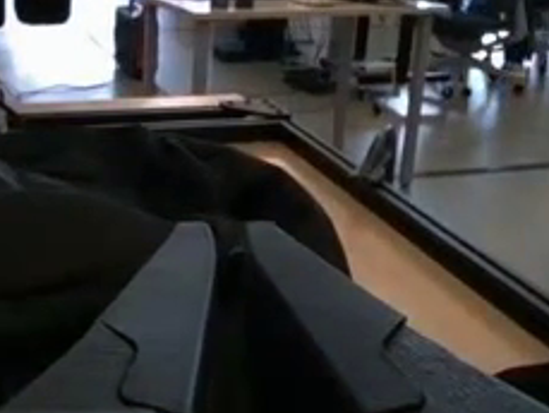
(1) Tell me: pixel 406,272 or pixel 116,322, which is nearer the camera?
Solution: Pixel 116,322
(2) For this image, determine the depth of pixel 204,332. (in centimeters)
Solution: Approximately 7.4 cm
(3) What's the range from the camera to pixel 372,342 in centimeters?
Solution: Approximately 7.4 cm
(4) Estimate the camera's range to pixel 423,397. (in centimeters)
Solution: Approximately 6.5 cm
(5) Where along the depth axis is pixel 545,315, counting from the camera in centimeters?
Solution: Approximately 49.4 cm
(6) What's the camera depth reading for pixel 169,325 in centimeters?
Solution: Approximately 7.4 cm
